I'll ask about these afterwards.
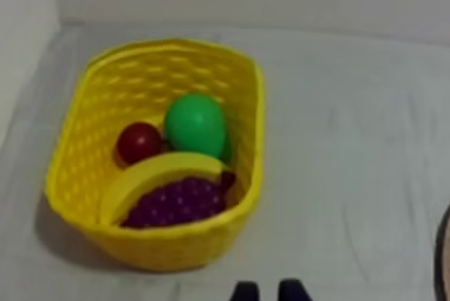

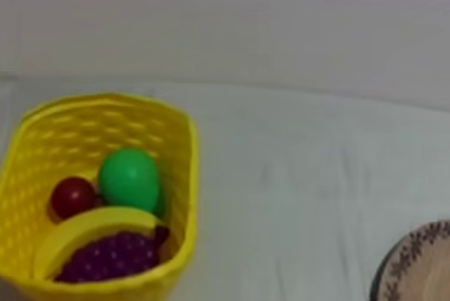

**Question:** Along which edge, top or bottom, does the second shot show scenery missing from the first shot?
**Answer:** top

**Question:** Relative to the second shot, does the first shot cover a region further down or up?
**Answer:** down

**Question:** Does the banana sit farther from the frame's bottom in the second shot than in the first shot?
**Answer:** no

